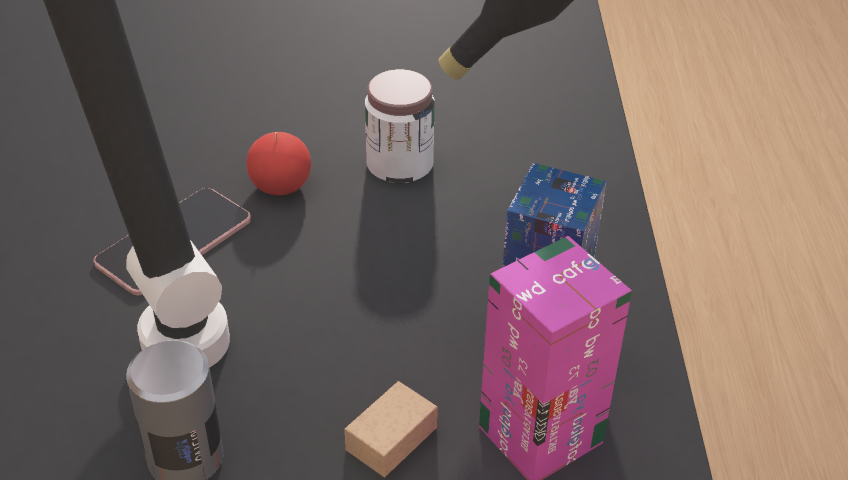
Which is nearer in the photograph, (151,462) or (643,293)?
(151,462)

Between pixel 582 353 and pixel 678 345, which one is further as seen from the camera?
pixel 678 345

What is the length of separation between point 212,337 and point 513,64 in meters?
0.602

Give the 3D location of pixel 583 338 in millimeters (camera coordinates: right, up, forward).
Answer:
(125, -77, 896)

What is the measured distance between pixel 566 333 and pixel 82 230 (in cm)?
59.8

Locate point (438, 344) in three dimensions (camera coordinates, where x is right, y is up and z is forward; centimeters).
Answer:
(1.4, -10.2, 111.4)

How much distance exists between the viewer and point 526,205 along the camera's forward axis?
0.972m

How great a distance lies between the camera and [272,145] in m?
1.239

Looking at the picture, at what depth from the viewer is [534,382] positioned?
3.009 feet

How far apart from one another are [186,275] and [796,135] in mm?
2104

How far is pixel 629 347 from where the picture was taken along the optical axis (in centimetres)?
111.5

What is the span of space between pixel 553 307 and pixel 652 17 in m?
2.435

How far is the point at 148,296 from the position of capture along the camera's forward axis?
3.350 feet

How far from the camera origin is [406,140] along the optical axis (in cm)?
124.8

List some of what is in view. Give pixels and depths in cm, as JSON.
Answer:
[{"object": "jar", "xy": [399, 126], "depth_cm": 123.4}]

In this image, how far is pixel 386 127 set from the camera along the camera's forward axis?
123.9cm

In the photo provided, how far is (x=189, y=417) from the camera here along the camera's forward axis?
0.928 meters

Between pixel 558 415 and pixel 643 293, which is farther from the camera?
pixel 643 293
